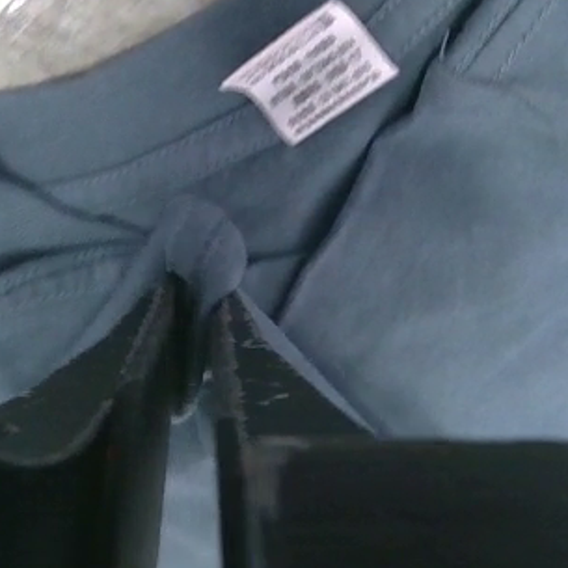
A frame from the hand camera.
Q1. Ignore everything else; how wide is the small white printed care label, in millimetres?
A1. roughly 26 millimetres

